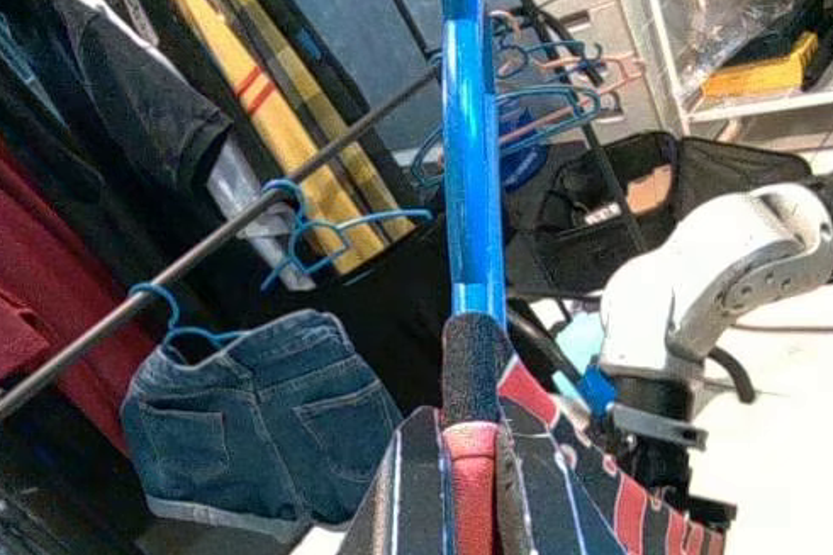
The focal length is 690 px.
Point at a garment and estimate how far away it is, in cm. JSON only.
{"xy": [265, 435], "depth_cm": 85.4}
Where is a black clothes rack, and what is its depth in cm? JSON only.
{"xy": [55, 542], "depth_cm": 71.7}
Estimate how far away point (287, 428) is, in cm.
84.8
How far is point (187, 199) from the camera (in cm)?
95.8
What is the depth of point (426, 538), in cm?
7.3
